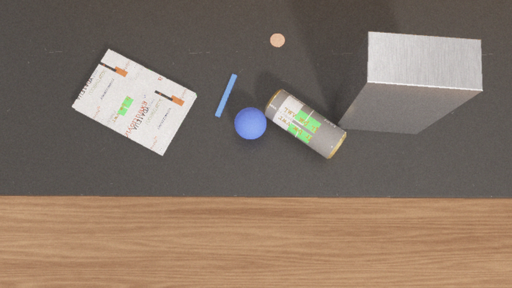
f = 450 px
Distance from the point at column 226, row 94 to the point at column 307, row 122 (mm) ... 155
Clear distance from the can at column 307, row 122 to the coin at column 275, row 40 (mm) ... 92
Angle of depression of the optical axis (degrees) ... 78
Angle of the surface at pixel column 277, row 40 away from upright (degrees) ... 90
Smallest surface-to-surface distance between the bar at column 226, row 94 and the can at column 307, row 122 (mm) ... 70
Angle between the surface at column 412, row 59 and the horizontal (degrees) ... 0
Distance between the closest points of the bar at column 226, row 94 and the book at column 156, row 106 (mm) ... 43
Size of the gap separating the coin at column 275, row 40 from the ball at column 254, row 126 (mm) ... 129
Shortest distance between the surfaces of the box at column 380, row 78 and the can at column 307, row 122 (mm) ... 4
